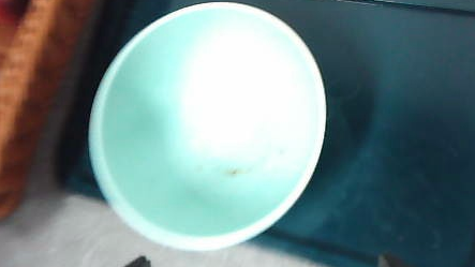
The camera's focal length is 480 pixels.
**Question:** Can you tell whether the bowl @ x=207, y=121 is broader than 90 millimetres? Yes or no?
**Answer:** yes

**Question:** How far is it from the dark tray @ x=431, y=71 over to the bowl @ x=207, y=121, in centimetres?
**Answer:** 13.1

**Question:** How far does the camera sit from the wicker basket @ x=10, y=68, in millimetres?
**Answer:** 266

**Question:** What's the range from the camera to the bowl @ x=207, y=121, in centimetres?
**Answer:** 29.1

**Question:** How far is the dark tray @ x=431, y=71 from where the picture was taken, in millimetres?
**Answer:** 264

